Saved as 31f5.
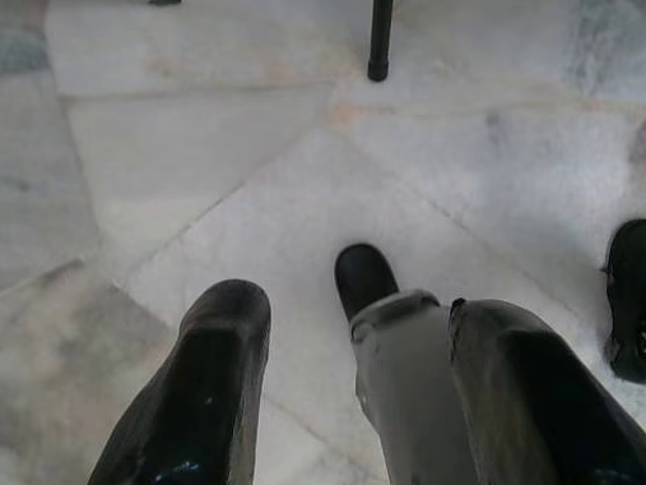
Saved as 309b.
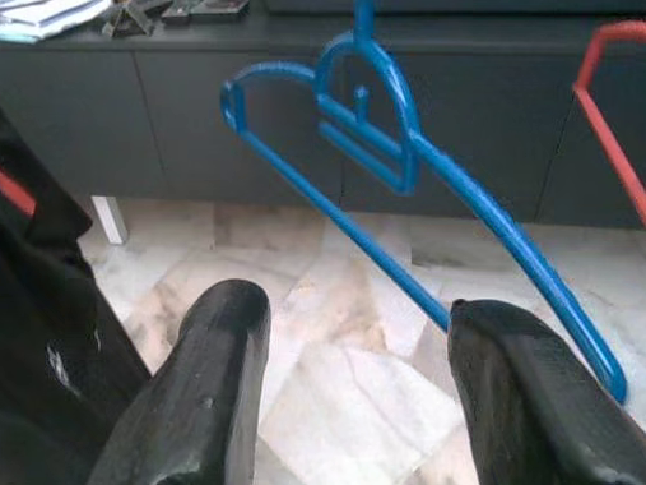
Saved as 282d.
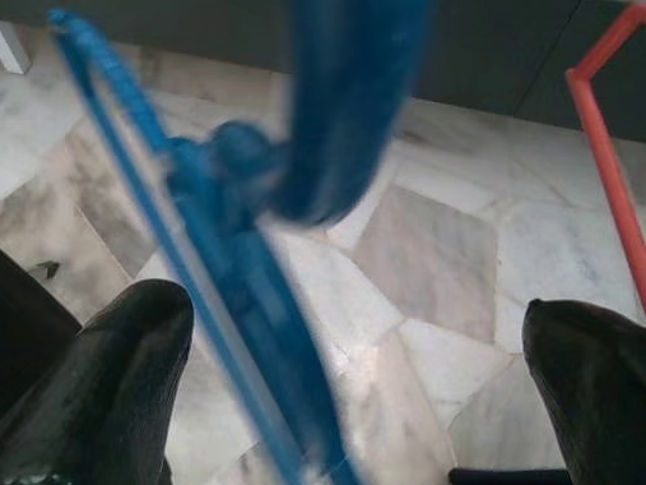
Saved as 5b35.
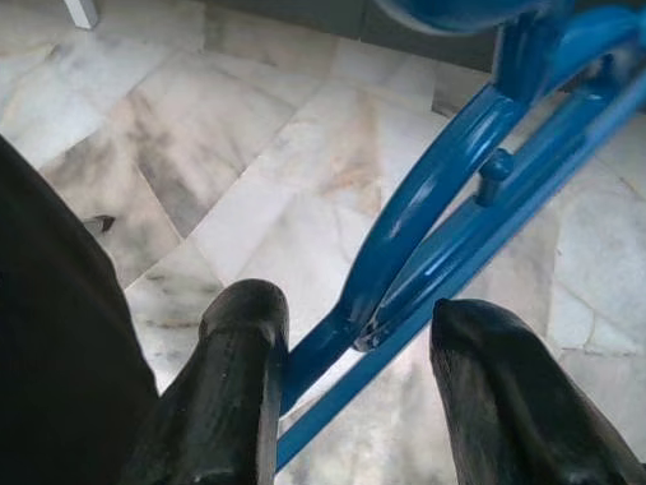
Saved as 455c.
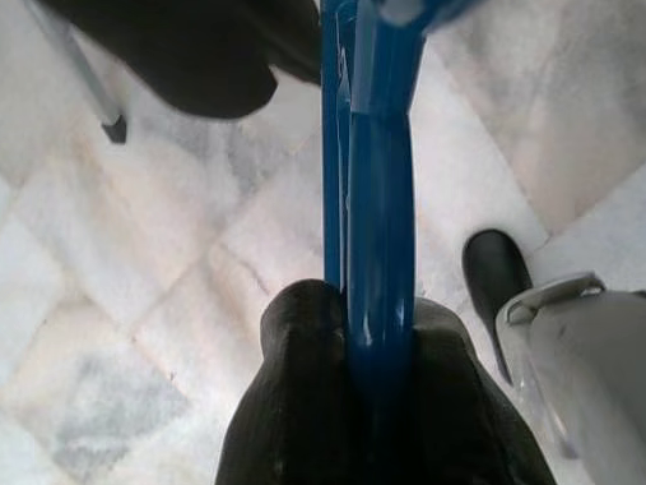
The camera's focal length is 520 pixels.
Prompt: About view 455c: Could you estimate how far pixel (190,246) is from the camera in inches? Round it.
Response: 28 inches

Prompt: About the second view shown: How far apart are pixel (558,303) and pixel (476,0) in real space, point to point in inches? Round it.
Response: 37 inches

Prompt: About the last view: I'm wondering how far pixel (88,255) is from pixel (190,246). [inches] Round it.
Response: 6 inches

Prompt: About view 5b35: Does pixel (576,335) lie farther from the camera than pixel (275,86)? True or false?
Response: false

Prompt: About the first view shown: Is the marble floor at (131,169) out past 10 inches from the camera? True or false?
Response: true

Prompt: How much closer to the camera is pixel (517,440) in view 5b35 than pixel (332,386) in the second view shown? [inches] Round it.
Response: 37 inches

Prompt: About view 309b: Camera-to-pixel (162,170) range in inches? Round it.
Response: 43 inches

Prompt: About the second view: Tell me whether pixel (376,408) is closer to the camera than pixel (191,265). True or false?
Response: true

